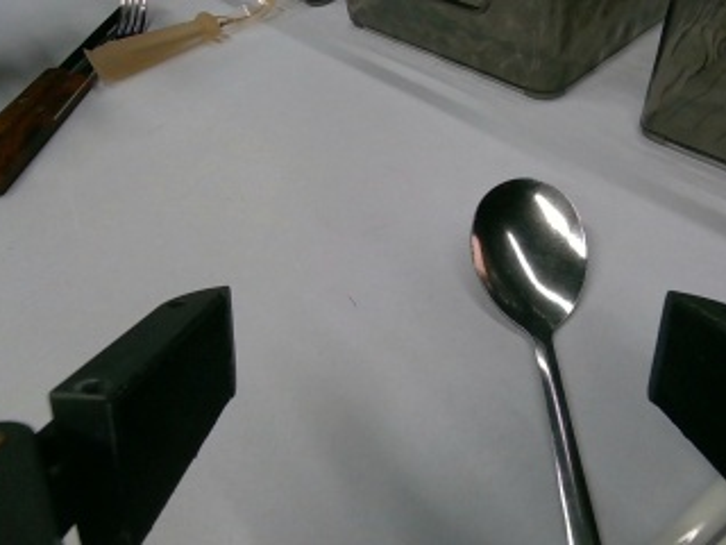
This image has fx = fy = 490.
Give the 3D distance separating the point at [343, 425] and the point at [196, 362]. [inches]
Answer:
2.7in
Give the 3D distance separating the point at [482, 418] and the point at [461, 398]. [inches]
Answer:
0.3in
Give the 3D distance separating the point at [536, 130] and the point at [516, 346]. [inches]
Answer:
4.1in
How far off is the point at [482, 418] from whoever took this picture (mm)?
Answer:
130mm
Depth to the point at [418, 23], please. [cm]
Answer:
24.7cm
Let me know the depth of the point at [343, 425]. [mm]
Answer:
137mm
